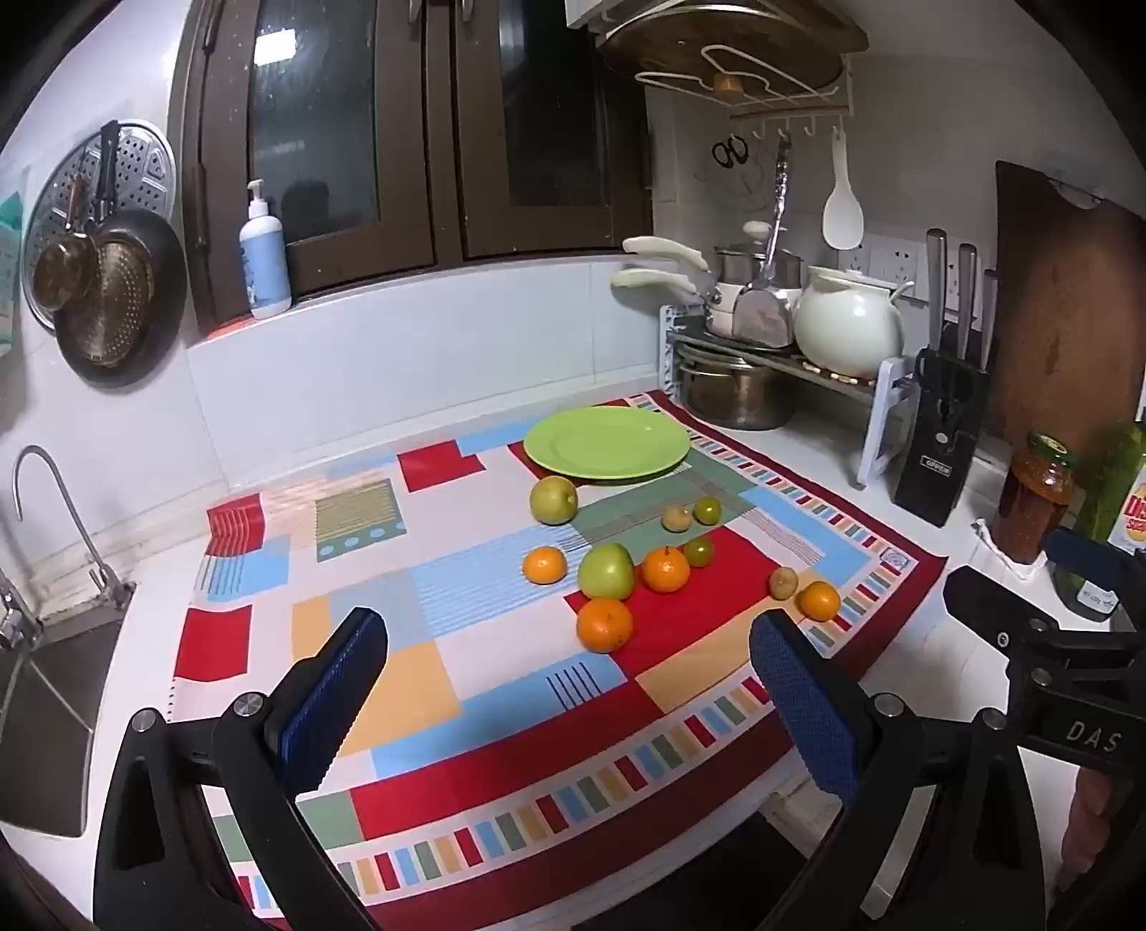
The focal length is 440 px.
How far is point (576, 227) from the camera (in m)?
0.640
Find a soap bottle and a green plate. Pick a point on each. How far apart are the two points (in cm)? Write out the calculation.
Soap bottle: at (260, 237), depth ≈ 37.3 cm
Green plate: at (607, 444), depth ≈ 60.4 cm
Difference across the image ≈ 49.3 cm
Depth difference = 60.4 − 37.3 = 23.1 cm
Distance = √(difference across the image² + depth difference²) = √(49.3² + 23.1²) = 54.4 cm
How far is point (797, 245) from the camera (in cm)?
60.7
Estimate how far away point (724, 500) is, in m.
0.474
